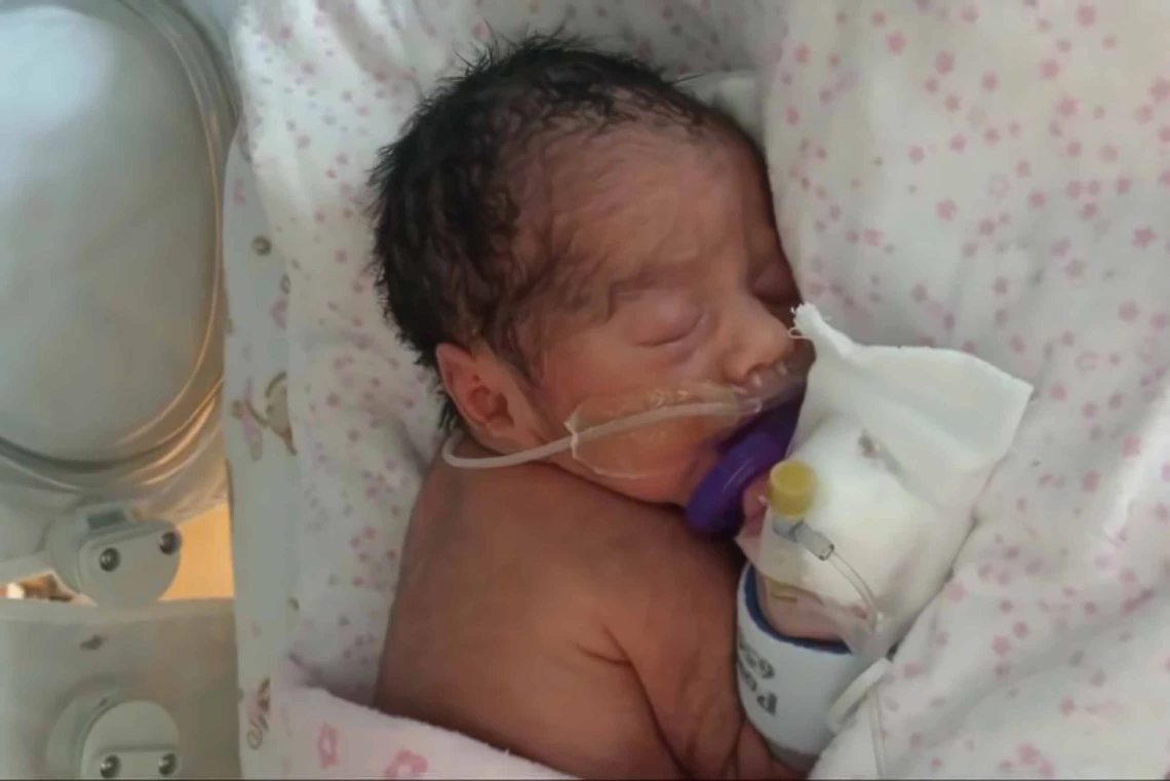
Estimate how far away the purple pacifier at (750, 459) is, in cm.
35.5
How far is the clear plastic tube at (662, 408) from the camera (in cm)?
35.6
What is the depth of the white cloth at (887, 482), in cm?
32.7
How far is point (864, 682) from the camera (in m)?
0.320
